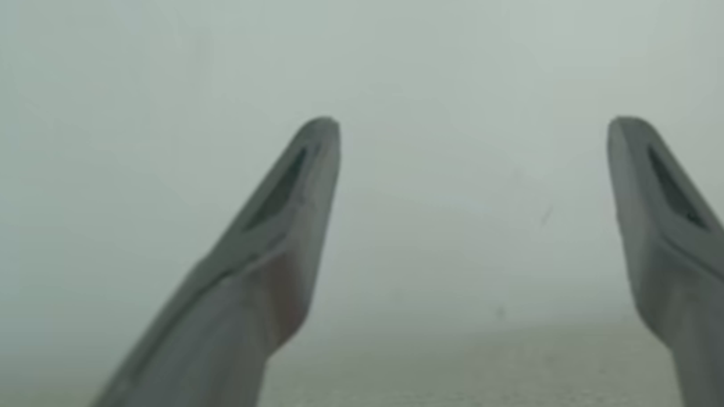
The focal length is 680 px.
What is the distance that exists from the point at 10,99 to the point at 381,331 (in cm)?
29.8

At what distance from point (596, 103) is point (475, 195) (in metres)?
0.116

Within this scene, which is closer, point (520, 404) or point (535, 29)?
point (520, 404)

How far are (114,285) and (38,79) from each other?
0.475 ft

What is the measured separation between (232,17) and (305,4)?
45 millimetres

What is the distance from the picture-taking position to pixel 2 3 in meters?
0.405

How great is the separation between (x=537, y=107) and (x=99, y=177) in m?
0.299

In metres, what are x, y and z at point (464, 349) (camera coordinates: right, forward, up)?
(0.055, 0.382, -0.077)

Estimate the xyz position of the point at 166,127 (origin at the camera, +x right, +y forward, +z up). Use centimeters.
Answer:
(-12.5, 45.2, 5.0)

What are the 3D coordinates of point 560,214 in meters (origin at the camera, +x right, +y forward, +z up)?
(0.155, 0.533, -0.010)

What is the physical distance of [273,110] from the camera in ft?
1.504

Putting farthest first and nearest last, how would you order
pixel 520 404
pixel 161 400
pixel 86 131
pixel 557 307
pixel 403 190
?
pixel 557 307 > pixel 403 190 > pixel 86 131 > pixel 520 404 > pixel 161 400

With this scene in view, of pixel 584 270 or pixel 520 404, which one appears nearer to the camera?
pixel 520 404

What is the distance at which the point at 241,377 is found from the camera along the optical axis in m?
0.080

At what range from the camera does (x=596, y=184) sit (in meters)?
0.527

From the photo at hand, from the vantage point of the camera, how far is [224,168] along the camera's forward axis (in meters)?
0.470

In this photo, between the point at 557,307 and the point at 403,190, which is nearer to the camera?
the point at 403,190

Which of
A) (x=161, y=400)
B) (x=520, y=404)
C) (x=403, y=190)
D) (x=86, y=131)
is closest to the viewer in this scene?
(x=161, y=400)

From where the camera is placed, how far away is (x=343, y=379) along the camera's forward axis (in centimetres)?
35.2

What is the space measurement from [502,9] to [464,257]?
0.193 m

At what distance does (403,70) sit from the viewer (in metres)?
0.462

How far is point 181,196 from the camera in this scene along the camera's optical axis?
47.3 centimetres

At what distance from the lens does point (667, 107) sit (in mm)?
510
